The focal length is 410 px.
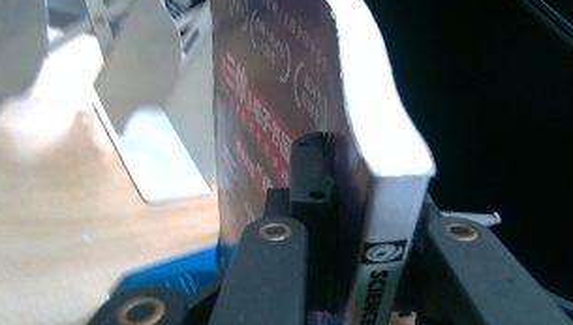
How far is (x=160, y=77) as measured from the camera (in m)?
0.36

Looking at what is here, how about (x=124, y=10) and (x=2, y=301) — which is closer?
(x=2, y=301)

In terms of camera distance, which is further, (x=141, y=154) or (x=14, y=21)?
(x=141, y=154)

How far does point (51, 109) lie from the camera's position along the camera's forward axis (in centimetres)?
39.7

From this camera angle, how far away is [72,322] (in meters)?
0.29

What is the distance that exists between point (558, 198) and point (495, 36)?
46.8 centimetres

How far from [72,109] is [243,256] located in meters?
0.41

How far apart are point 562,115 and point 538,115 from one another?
0.06m

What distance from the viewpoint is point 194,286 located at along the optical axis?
31.8 centimetres

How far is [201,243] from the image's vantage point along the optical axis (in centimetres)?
41.0

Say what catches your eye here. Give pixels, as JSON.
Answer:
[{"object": "magazine", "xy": [295, 77]}]

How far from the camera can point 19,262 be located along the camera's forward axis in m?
0.29

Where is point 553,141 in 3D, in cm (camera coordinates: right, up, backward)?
(69.7, 5.4, -103.4)

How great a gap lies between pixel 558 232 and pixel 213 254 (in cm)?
104.8

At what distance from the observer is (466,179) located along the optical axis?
1187mm

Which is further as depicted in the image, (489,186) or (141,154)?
(489,186)

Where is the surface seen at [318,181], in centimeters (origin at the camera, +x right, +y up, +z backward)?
(0.6, -0.4, -8.2)

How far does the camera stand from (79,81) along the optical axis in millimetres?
447
